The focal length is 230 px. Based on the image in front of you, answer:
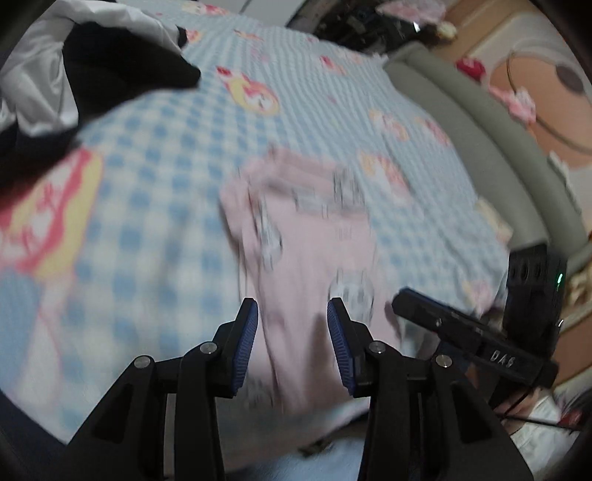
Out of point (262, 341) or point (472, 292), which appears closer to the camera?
point (262, 341)

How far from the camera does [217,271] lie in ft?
0.464

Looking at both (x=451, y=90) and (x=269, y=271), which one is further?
(x=451, y=90)

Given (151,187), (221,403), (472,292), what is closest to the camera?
(221,403)

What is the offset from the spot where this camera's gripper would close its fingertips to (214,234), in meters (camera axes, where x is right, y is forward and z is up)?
(-0.053, 0.021, 0.042)

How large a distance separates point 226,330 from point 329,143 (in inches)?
12.84

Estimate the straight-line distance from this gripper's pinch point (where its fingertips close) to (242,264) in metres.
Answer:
0.044

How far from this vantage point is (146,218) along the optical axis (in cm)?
12.4

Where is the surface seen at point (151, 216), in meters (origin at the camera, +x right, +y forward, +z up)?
(-0.091, 0.127, 0.019)

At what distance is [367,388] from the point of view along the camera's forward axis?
6.1 cm

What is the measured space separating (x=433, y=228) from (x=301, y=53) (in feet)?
2.307

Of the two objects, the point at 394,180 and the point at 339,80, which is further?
the point at 339,80

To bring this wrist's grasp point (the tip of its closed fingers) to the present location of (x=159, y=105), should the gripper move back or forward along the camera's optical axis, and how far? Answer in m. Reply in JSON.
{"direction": "forward", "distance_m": 0.039}

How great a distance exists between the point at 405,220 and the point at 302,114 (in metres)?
0.244

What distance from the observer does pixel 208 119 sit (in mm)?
205

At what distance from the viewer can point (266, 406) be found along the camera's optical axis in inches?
4.58

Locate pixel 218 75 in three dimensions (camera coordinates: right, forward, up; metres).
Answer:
(-0.111, 0.262, 0.258)

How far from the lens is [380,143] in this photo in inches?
20.69

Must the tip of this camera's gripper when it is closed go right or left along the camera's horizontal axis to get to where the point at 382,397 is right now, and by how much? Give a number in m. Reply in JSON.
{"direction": "right", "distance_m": 0.026}

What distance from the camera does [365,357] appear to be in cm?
7.1

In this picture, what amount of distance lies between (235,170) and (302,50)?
76.9cm

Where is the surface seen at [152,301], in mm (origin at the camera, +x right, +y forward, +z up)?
(-78, 109, -31)

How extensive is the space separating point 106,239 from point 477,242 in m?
0.591

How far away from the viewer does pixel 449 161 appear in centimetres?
62.5

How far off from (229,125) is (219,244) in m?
0.149

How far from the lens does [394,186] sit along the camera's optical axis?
42.7 cm

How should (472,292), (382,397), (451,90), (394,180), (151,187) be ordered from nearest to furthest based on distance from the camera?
(382,397) → (151,187) → (472,292) → (394,180) → (451,90)
